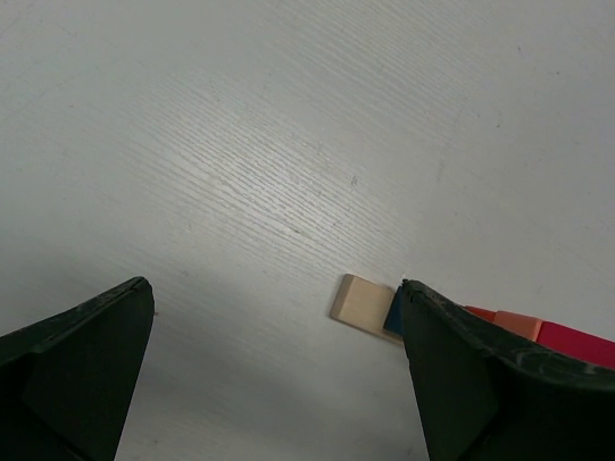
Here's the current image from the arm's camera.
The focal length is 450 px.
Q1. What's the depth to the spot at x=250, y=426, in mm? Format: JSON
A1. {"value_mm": 281}

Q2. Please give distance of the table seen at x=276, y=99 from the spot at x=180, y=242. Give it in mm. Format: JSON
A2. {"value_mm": 110}

